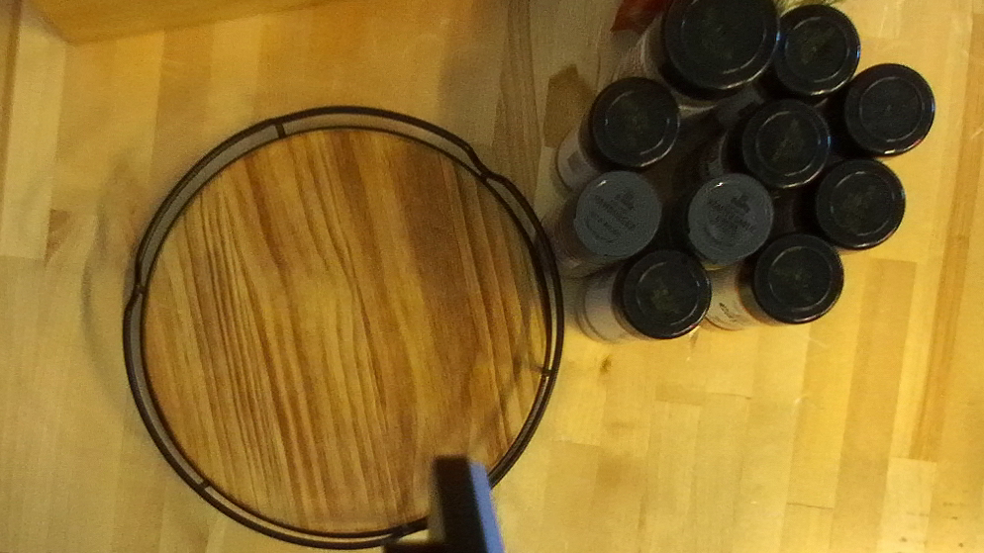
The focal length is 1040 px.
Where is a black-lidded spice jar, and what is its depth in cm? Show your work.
Pixel: (648, 295)
Edges: (641, 256), (646, 338)
Size in pixels = √((646 − 641)² + (338 − 256)²) = 82 px
Real size ≈ 3.9 cm
Distance = focal length × real size ÷ size in pixels = 1040 × 3.9 ÷ 82 = 49.5 cm
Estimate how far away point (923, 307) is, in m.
0.60
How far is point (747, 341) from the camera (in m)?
0.61
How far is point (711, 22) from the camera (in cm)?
47.7
